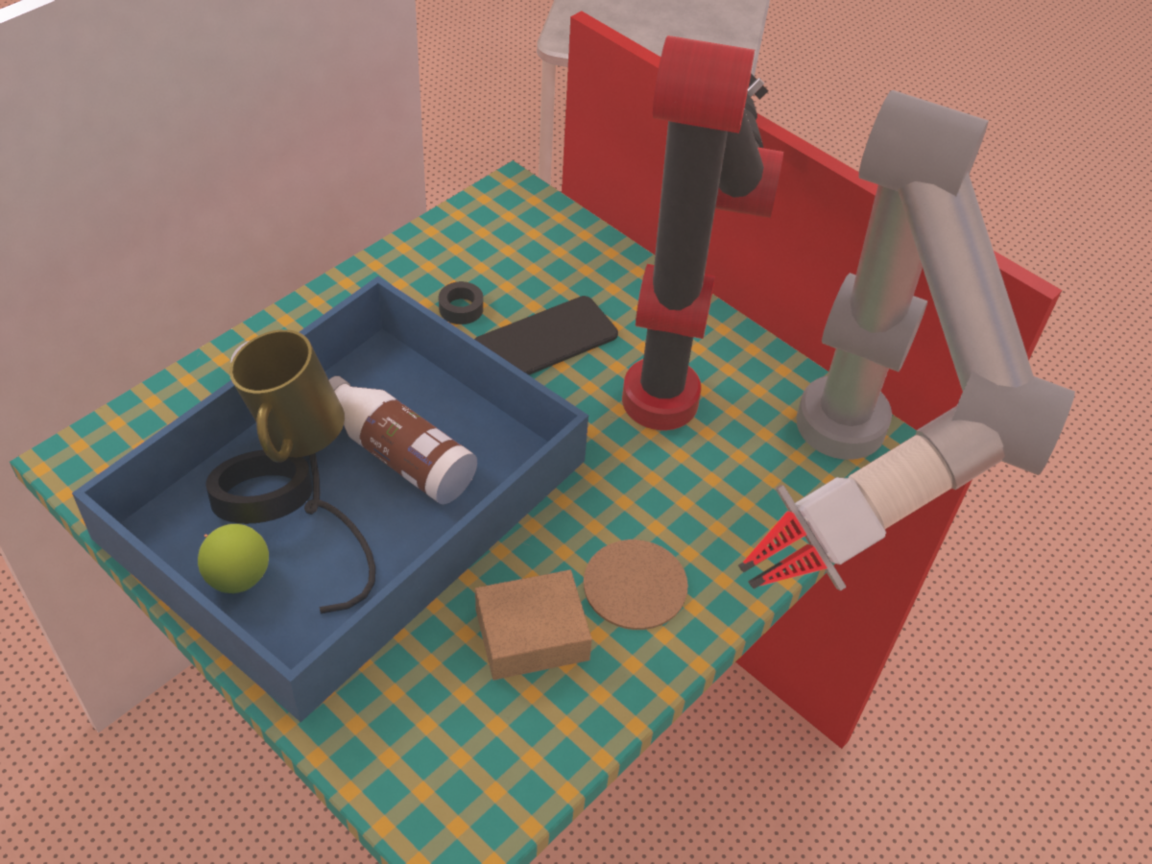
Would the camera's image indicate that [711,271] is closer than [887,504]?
No

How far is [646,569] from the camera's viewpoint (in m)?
1.257

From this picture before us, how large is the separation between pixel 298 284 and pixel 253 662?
0.788m

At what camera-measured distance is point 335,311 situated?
136.4 centimetres

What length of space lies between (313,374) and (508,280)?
35.3 cm

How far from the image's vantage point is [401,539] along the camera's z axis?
1.268m

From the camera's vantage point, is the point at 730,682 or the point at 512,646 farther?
the point at 730,682

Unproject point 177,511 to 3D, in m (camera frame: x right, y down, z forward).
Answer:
(-0.399, 0.079, 1.276)

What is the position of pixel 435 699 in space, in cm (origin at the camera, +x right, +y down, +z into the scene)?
(-12.8, 24.3, 116.1)

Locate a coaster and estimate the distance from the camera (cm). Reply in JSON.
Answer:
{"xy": [636, 585], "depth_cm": 124.5}

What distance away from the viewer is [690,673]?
1191 mm

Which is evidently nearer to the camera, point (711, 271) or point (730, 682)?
point (711, 271)

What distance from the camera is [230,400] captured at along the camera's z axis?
4.263 feet

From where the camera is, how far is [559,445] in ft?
4.166

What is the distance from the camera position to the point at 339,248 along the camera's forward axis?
1810 mm

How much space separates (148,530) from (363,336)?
32.2cm

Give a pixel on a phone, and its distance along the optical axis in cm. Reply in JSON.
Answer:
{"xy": [551, 335], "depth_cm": 144.9}

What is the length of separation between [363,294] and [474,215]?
0.843 feet

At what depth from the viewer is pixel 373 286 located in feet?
4.568
